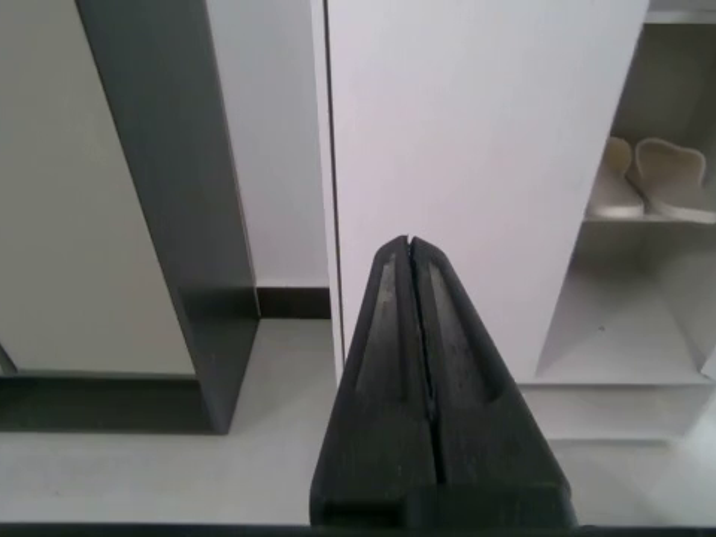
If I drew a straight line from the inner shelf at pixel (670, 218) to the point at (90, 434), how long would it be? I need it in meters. ~0.886 m
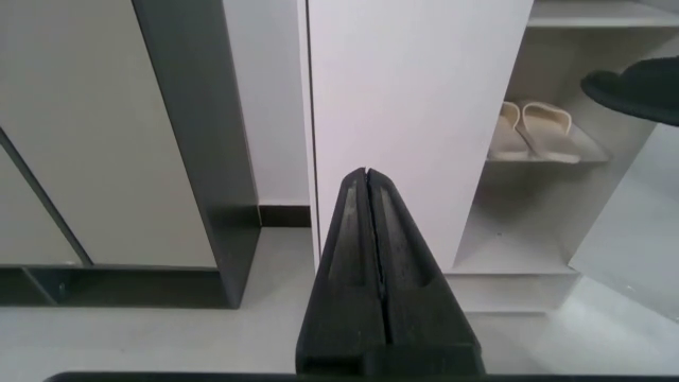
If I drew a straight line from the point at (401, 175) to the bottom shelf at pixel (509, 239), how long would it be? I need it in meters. ~0.378 m
